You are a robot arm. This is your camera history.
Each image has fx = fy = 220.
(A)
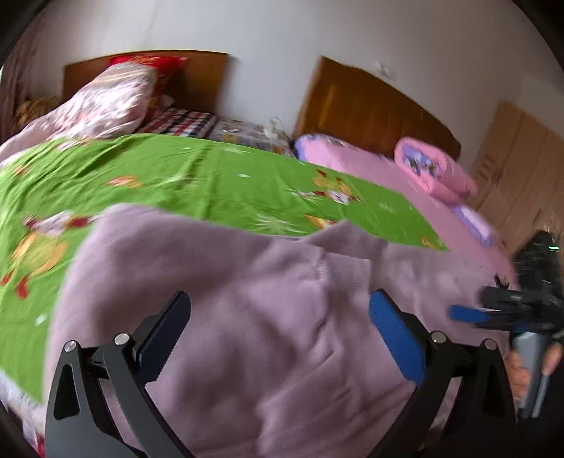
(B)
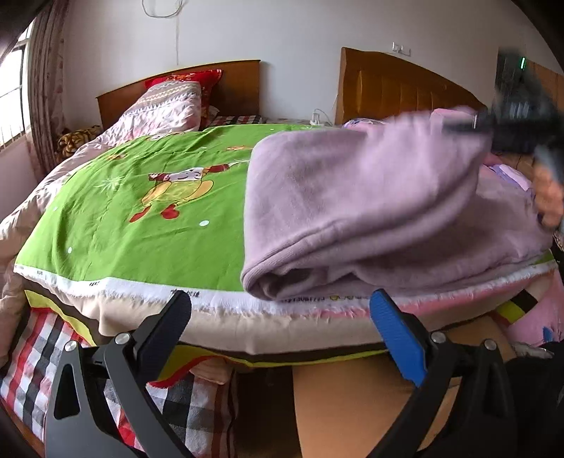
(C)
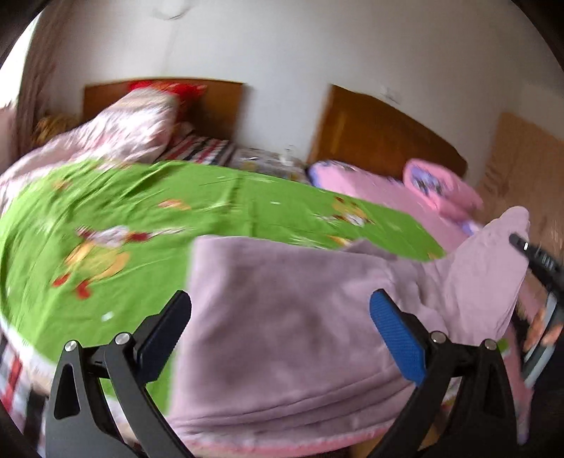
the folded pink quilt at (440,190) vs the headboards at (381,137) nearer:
The folded pink quilt
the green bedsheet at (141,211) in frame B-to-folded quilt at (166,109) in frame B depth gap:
76.1 cm
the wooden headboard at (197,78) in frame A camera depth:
113.1 cm
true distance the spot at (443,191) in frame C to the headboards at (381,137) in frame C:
64.2 cm
